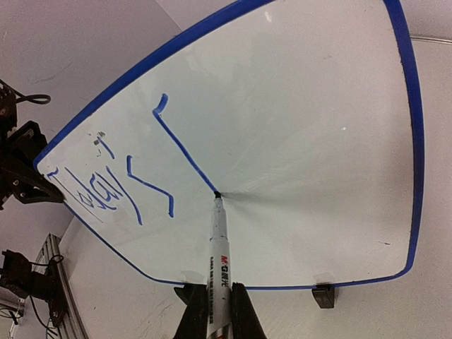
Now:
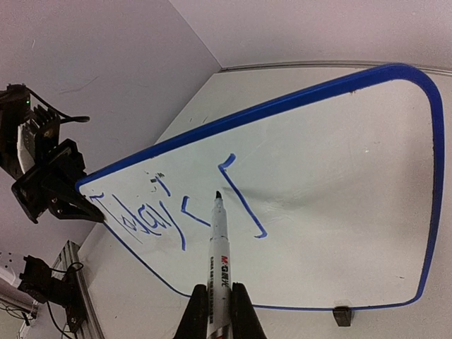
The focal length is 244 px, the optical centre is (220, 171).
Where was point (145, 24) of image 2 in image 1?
[117, 9]
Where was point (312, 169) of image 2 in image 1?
[255, 102]
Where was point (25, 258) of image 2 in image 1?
[3, 252]
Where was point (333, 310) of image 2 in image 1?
[313, 289]
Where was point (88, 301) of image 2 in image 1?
[69, 293]
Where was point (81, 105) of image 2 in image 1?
[54, 94]
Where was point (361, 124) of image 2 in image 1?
[304, 36]
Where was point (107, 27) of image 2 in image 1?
[78, 14]
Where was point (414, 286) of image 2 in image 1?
[403, 254]
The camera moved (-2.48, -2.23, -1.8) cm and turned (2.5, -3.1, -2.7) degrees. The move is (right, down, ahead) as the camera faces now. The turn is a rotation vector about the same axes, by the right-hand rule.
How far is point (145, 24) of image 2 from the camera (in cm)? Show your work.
In image 1: (117, 9)
Lens distortion: too large to triangulate
Depth by eye ≈ 60.8 cm
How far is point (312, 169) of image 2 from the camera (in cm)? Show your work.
In image 1: (255, 102)
Lens distortion: too large to triangulate
Depth by eye ≈ 11.5 cm
